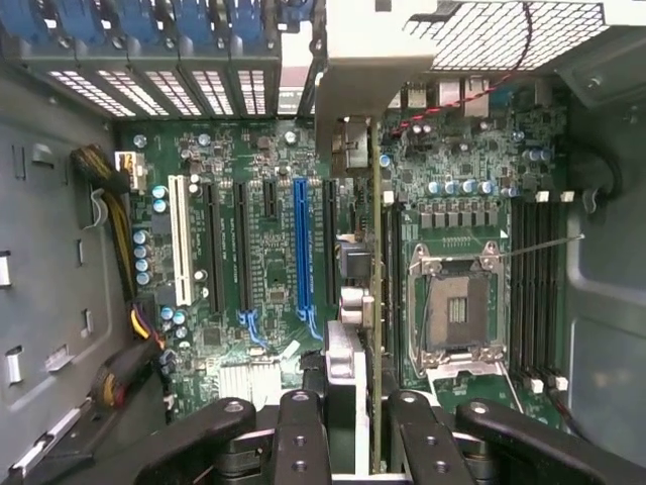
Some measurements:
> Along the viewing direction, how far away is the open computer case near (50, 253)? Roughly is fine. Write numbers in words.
Eighteen centimetres.
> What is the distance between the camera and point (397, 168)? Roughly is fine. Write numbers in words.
Twenty-nine centimetres.
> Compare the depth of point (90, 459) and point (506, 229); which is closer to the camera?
Point (90, 459).
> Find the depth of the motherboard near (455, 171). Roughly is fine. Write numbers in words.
Twenty-nine centimetres.
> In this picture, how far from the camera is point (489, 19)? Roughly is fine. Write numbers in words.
Seventeen centimetres.
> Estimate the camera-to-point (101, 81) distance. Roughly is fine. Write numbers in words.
Eighteen centimetres.
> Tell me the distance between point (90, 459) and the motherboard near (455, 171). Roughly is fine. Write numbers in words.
Twenty-seven centimetres.
